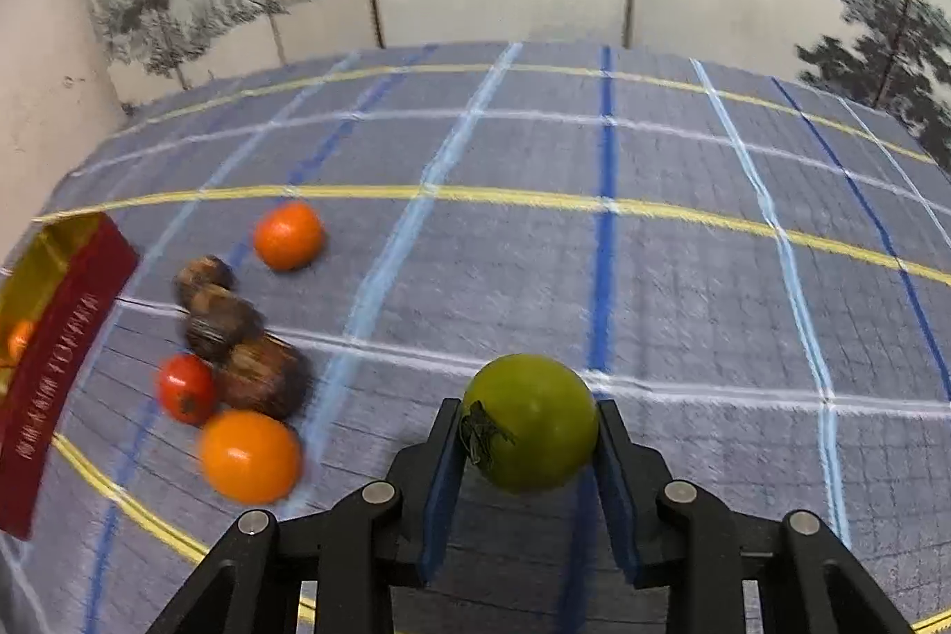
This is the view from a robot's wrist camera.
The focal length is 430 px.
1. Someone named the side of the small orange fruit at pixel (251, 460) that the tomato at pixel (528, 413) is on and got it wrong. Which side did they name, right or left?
Left.
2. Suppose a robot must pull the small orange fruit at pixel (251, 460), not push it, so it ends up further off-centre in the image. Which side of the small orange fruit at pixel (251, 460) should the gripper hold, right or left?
Left.
